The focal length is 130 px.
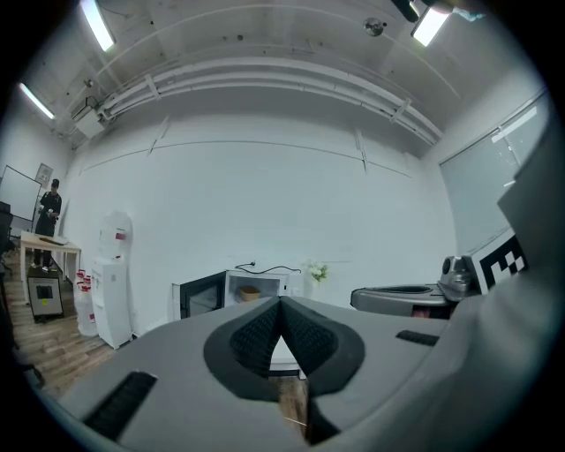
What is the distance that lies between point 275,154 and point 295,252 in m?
0.967

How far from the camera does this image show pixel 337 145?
1362 millimetres

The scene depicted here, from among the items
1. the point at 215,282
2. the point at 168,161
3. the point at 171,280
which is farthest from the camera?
the point at 168,161

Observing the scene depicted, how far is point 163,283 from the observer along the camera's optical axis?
91.3cm

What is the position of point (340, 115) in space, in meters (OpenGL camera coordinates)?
(0.821, 1.605, -1.510)

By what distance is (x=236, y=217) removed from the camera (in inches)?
42.74

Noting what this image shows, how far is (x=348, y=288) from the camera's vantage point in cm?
106.0

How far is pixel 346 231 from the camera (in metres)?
1.161

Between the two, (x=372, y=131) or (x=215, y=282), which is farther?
(x=372, y=131)

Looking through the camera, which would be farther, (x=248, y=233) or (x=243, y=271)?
(x=248, y=233)

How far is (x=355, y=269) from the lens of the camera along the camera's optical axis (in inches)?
43.32

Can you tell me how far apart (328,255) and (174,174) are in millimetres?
1719

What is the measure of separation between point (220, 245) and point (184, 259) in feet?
1.197

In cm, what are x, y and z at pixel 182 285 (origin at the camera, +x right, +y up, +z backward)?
(-31.1, -18.3, -33.2)

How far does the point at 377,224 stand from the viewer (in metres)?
1.217

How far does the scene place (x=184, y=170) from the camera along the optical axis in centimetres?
112.3

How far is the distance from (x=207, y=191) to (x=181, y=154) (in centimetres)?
64.2

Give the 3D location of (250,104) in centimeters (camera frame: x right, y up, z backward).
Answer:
(-44.1, 162.2, -138.4)

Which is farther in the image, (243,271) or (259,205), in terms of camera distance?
(259,205)

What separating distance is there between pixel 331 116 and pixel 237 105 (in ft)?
4.229

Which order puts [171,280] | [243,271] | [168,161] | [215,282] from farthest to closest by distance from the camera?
[168,161] → [171,280] → [243,271] → [215,282]

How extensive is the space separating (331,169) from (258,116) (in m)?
1.093

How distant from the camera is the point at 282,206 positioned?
1.144 metres
